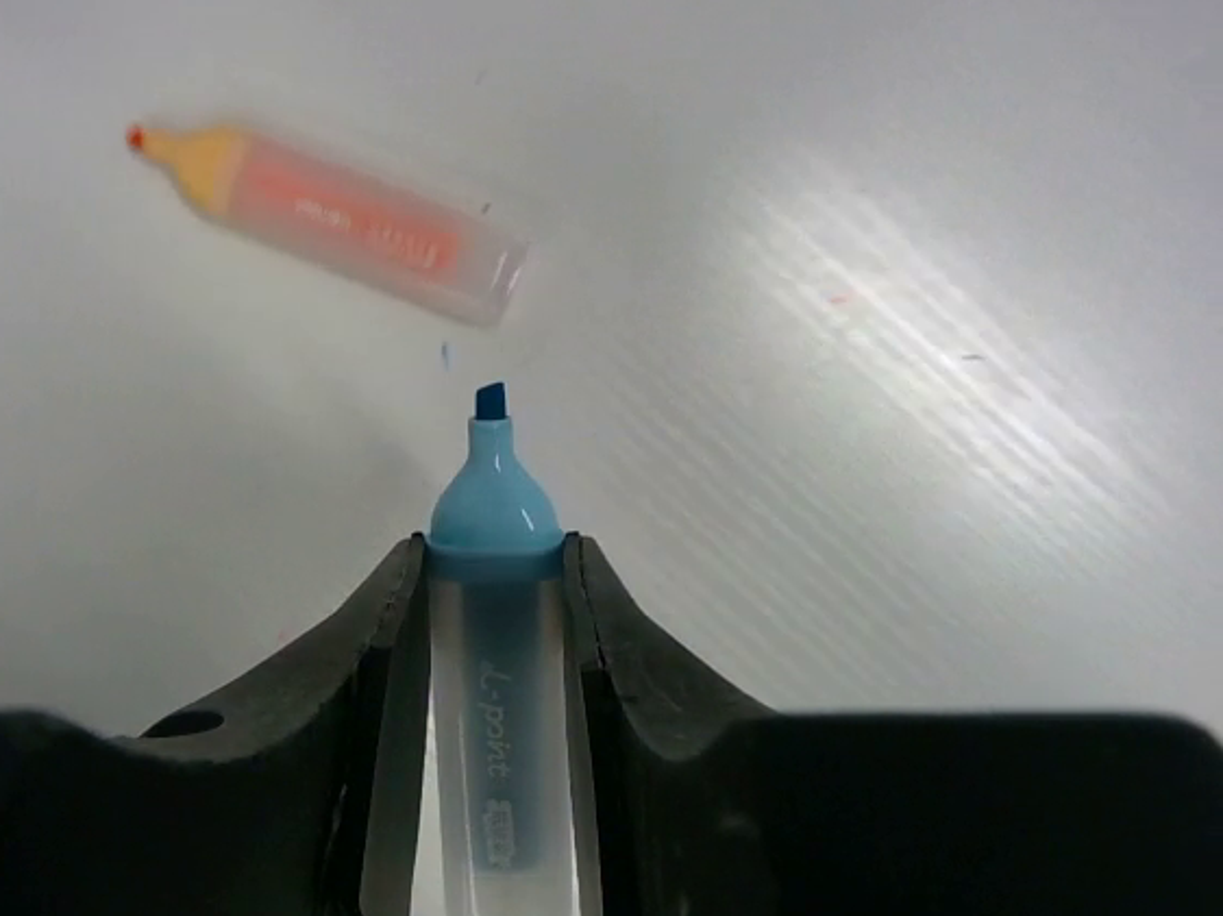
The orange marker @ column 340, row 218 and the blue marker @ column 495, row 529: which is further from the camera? The orange marker
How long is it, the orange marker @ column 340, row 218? Approximately 100 millimetres
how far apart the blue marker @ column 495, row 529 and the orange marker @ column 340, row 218 Approximately 104 millimetres
